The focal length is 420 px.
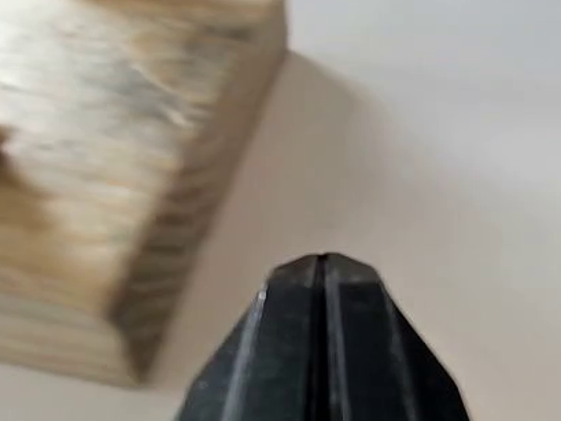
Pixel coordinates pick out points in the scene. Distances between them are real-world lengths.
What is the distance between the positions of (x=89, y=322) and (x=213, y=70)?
3.02 inches

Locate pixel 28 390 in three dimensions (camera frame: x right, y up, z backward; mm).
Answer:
(-48, -34, -80)

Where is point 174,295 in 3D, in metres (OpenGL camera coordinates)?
(-0.023, -0.019, -0.092)

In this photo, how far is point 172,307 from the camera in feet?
0.30

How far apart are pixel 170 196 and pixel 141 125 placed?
0.075ft

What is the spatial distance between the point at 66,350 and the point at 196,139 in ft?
0.17

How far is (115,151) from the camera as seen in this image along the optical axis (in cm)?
9.6

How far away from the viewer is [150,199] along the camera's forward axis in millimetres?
87

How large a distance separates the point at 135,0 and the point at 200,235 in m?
0.09

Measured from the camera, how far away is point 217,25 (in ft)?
0.46

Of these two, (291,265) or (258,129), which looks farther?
(258,129)

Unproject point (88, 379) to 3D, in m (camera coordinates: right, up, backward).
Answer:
(-0.038, -0.033, -0.082)

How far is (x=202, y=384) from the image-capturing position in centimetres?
6.3

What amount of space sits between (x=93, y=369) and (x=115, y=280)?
0.02 m

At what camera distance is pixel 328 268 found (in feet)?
0.28

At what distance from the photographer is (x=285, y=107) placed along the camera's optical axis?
0.15 metres

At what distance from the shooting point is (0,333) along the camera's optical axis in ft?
0.27

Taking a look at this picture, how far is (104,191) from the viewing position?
88 millimetres

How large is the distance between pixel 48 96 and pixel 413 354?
10.3cm

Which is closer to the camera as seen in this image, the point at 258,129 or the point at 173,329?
the point at 173,329
